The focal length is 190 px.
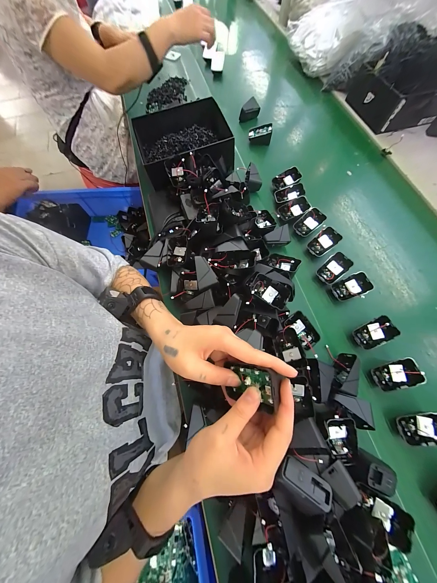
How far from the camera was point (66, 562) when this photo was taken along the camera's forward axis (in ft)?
0.487

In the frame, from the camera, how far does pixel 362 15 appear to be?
614mm

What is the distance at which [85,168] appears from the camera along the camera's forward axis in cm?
94.0

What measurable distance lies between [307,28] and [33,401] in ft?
3.997

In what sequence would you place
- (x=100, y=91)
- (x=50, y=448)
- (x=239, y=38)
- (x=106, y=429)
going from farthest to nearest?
(x=239, y=38) > (x=100, y=91) > (x=106, y=429) > (x=50, y=448)

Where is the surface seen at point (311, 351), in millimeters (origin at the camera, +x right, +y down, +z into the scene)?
(170, 110, 355)

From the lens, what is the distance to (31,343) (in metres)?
0.160

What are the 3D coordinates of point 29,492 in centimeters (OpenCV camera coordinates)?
(-13.0, 13.8, 13.3)

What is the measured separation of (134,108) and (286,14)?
2.661 feet

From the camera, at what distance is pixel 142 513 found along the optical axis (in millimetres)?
210

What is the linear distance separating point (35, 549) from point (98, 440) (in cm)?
6.4

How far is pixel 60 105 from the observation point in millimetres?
668

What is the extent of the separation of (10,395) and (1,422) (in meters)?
0.016

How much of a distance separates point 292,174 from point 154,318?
0.502 m

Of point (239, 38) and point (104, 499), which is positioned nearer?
point (104, 499)

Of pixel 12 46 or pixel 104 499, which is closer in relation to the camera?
pixel 104 499

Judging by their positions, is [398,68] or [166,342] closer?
[166,342]

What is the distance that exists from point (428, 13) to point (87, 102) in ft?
3.596

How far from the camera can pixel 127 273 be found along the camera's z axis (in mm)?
338

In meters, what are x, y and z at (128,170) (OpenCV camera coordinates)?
(-0.395, -0.529, 0.849)

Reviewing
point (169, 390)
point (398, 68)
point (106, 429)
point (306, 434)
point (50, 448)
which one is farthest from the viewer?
point (398, 68)

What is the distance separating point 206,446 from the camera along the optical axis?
180mm

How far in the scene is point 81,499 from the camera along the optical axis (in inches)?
6.29
